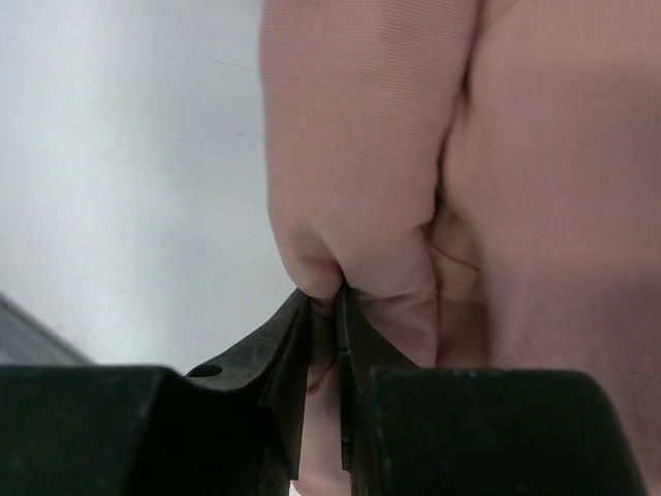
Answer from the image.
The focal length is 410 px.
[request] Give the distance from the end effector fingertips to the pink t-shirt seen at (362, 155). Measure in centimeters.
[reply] Looks like 5.7 centimetres.
